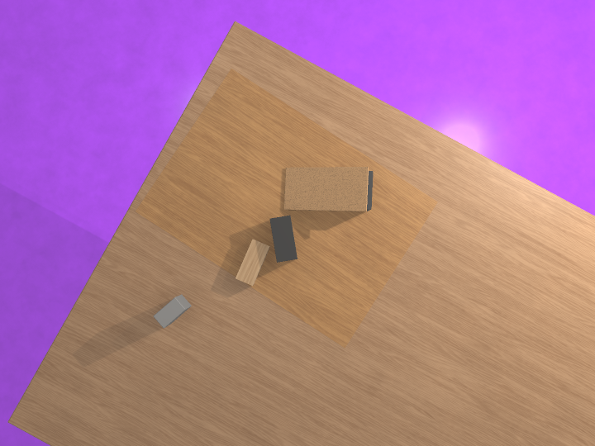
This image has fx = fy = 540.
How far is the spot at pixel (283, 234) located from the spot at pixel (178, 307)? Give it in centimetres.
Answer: 20 cm
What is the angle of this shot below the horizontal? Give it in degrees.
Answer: 87 deg
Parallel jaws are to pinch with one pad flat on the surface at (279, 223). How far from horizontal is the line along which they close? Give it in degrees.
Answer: 90 deg
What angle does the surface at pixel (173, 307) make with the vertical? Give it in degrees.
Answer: 90 deg
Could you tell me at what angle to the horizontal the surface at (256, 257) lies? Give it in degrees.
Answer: 0 deg
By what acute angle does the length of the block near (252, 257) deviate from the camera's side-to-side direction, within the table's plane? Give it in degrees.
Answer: 67 deg
